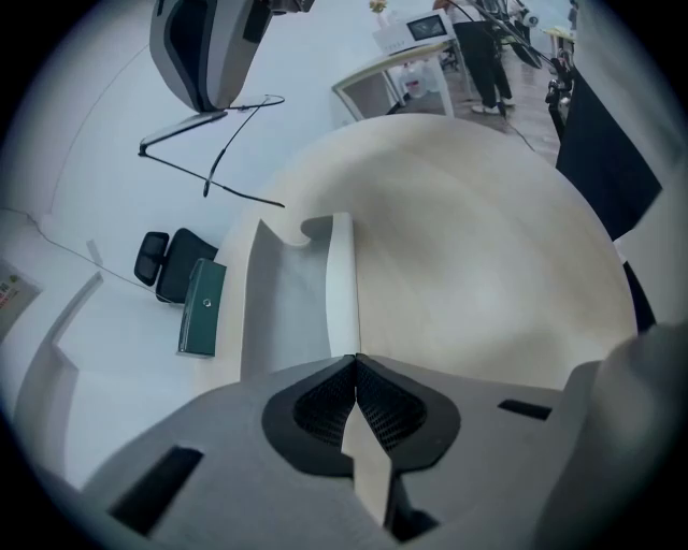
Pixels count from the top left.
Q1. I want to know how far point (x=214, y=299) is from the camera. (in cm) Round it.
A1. 34 cm.

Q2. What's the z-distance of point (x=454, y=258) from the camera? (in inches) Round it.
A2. 4 in.

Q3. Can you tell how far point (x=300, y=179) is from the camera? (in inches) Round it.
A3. 12 in.

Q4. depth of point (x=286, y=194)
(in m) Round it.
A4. 0.32 m.

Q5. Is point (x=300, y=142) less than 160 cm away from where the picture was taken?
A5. Yes.

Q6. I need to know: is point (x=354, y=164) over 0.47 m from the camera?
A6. No.

